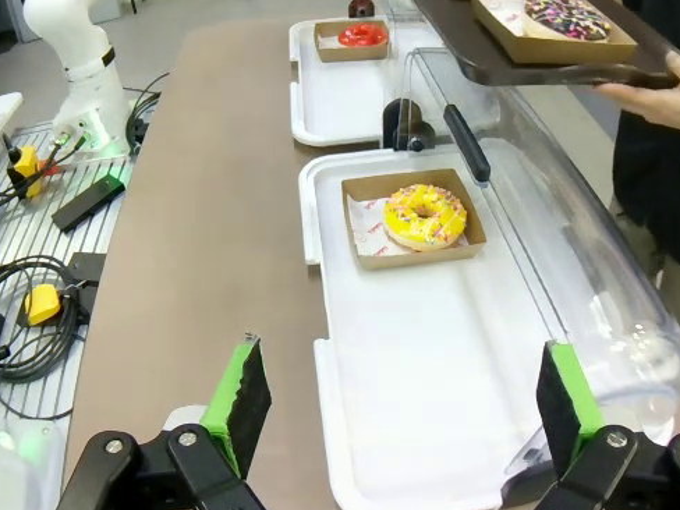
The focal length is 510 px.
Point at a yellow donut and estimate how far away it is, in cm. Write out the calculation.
Pixel: (424, 215)
Edges: (385, 218), (466, 218)
Apparent span = 466 − 385 = 81 px
Physical span ≈ 9.0 cm
Distance = focal length × physical span / apparent span = 510 × 9.0 / 81 = 56.7 cm
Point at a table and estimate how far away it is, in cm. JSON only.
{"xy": [141, 257], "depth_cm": 56.5}
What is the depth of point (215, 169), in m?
0.687
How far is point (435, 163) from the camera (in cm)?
64.9
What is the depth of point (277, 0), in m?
3.572
